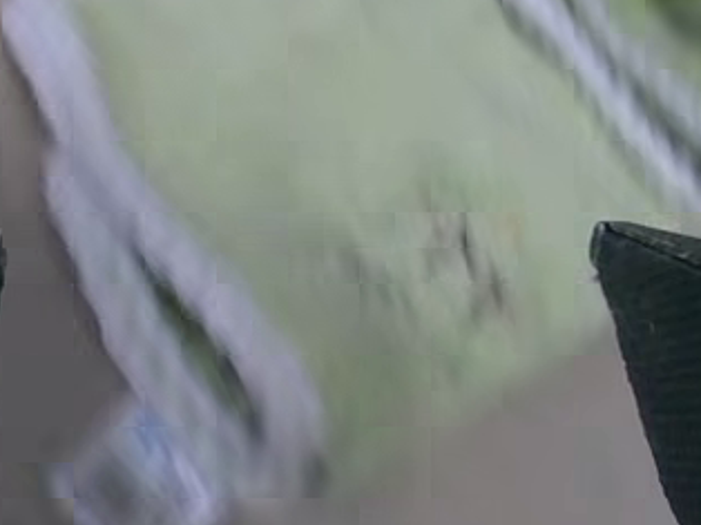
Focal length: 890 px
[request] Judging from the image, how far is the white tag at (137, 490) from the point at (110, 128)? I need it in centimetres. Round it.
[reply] My estimate is 7 cm.
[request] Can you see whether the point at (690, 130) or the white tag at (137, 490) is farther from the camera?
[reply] I'd go with the point at (690, 130).
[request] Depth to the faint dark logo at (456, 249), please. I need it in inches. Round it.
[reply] Close to 8 in.
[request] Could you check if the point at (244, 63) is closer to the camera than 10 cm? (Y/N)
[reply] N.
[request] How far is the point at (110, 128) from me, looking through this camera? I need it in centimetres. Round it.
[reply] 17 cm from the camera.
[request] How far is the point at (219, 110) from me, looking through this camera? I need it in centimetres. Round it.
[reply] The camera is 19 cm from the point at (219, 110).
